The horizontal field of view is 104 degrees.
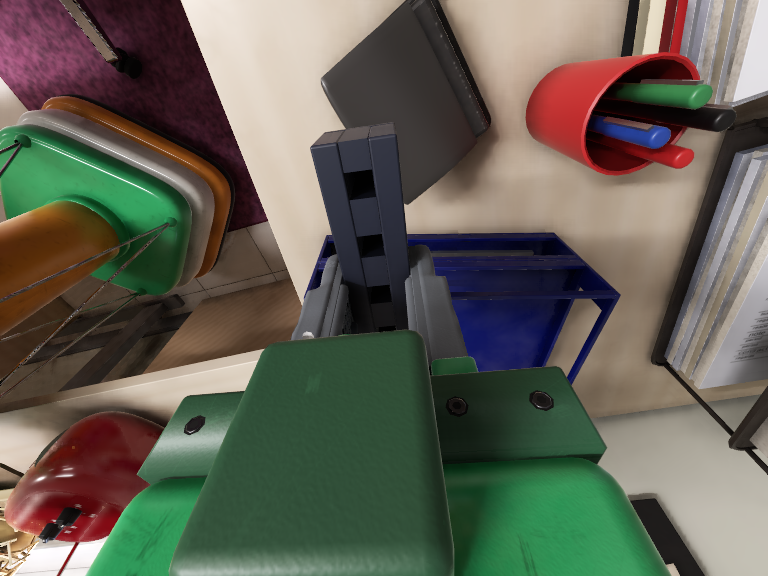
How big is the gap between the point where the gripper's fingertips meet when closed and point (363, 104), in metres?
0.133

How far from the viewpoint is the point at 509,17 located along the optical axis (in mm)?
238

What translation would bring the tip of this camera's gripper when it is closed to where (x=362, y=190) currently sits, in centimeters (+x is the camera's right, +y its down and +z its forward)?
(-0.7, -3.1, -3.8)

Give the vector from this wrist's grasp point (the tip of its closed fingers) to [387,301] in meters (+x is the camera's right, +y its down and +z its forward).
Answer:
(0.003, 0.014, -0.017)

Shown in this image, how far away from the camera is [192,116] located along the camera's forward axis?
908 mm

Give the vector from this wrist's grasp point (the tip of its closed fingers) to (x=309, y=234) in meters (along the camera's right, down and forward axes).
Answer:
(-0.084, -0.053, 0.187)

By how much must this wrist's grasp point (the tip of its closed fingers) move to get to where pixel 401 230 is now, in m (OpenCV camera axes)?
(0.008, -0.015, -0.038)

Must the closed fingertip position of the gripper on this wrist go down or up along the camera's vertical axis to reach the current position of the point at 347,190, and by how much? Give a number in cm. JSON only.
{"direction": "up", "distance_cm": 2.8}

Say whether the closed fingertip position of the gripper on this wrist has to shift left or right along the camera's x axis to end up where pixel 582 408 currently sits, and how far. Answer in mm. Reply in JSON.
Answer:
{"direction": "right", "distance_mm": 42}

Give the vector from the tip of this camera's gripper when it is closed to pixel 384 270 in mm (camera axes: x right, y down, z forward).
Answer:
(2, 1, -27)

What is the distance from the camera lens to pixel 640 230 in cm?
34.2

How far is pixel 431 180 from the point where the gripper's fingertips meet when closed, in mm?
125

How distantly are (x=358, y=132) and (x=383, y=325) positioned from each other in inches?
3.37

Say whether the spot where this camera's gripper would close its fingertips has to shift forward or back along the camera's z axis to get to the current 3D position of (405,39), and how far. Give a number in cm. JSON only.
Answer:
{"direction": "forward", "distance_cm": 4.8}

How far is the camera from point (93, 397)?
0.524m

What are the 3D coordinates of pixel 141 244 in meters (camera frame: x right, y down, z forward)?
(-0.667, -0.120, 0.829)

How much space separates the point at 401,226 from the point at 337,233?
1.01 inches

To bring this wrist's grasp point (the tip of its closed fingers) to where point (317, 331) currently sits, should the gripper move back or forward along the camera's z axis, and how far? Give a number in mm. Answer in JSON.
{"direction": "back", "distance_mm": 53}

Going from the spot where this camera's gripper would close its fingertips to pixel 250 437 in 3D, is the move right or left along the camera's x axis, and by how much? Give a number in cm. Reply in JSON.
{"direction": "left", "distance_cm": 1.7}

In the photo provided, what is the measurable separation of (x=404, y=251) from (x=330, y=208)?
0.112 feet
